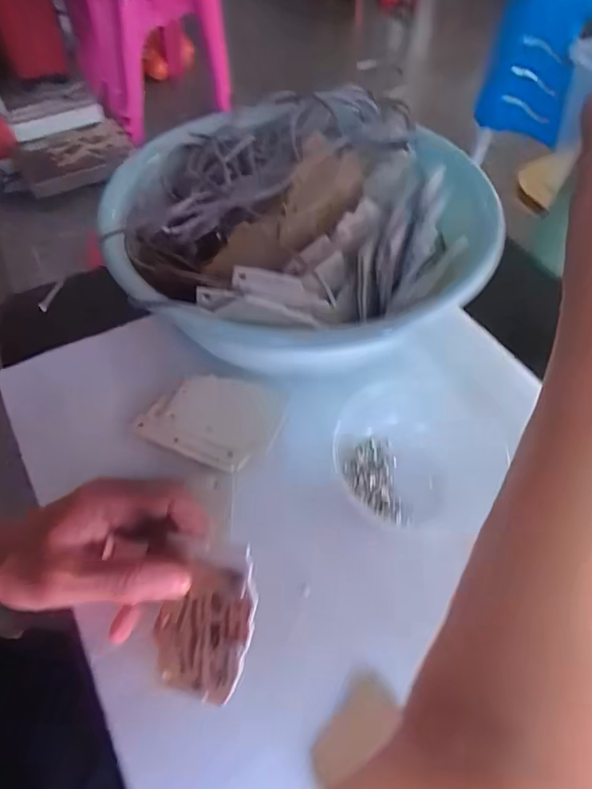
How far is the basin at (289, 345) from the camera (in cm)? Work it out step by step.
Opposite edges: (98, 208), (496, 269)
Actual size ≈ 32.8 cm
Apparent size = √((496 − 98)² + (269 − 208)²) = 403 px
Focal length ≈ 500 px
Depth = focal length × actual size ÷ apparent size = 500 × 32.8 ÷ 403 = 40.7 cm
